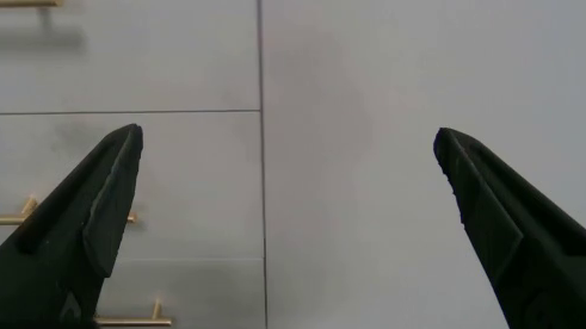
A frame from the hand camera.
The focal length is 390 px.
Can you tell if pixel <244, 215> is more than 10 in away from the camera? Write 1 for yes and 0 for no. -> 1
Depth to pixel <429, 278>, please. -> 0.578 m.
